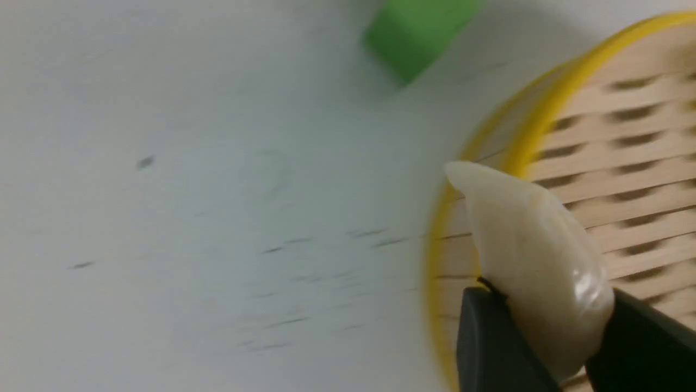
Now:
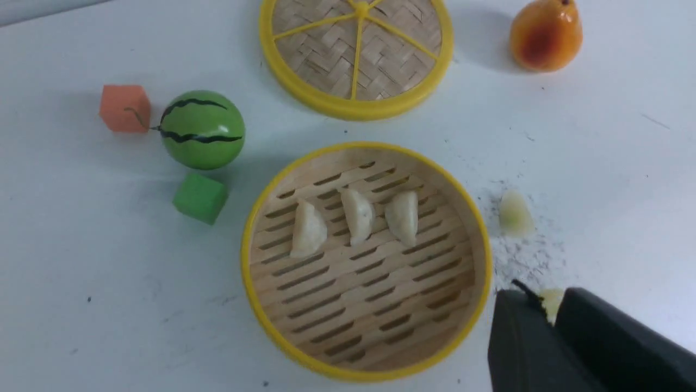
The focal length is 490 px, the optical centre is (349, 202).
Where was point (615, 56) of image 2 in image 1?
out of view
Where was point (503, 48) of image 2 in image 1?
out of view
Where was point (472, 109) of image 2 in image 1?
out of view
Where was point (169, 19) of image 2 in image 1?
out of view
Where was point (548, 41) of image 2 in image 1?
out of view
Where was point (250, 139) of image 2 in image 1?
out of view
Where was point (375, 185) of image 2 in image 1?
out of view
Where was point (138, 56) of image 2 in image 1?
out of view
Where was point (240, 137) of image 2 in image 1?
out of view
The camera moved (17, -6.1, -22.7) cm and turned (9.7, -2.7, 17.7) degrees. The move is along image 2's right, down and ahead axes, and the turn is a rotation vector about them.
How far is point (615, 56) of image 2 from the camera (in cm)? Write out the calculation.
In image 1: out of view, so can't triangulate
Estimated depth ≈ 63.4 cm
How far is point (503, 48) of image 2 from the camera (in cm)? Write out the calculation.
In image 1: out of view, so can't triangulate
Estimated depth ≈ 61.6 cm
